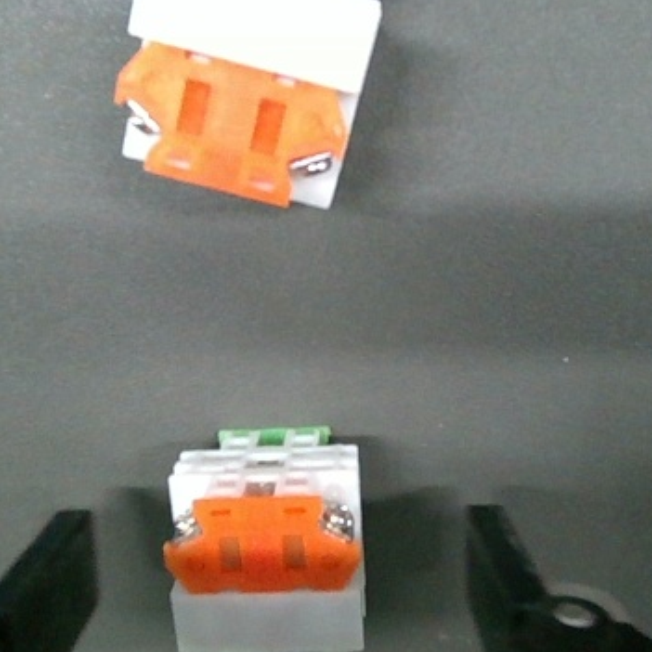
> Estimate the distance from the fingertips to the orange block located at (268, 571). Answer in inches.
about 1.2 in
